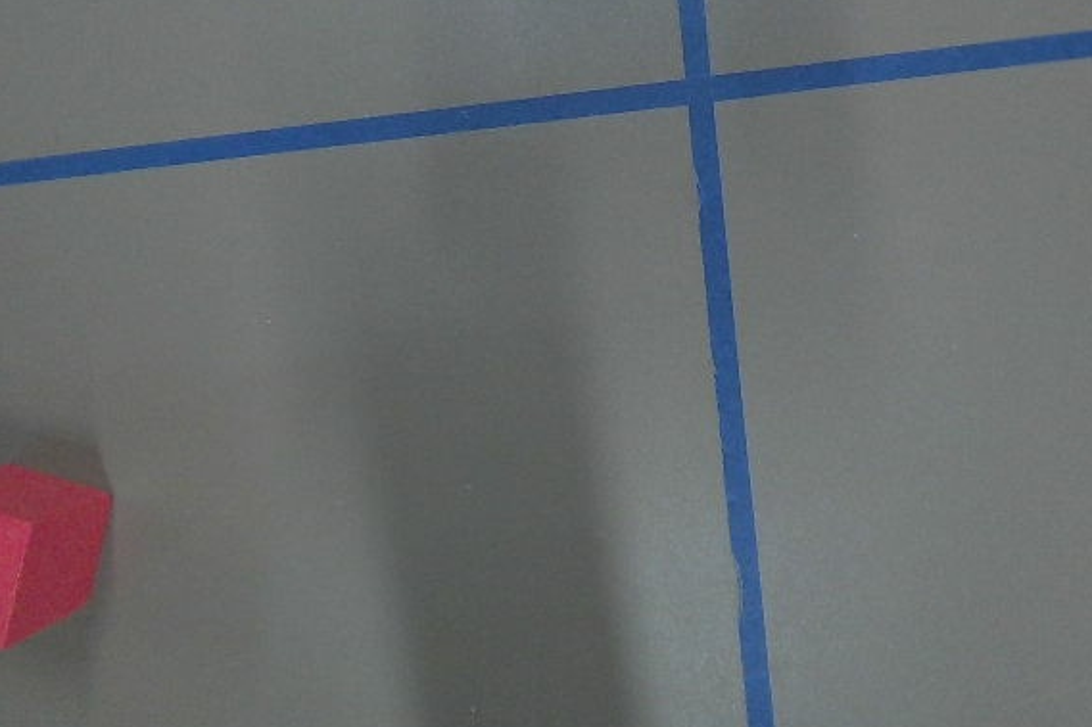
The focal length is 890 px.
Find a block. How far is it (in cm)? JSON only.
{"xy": [33, 524], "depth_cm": 32.4}
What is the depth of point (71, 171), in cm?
37.3
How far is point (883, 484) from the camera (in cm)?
34.3
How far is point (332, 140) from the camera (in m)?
0.36
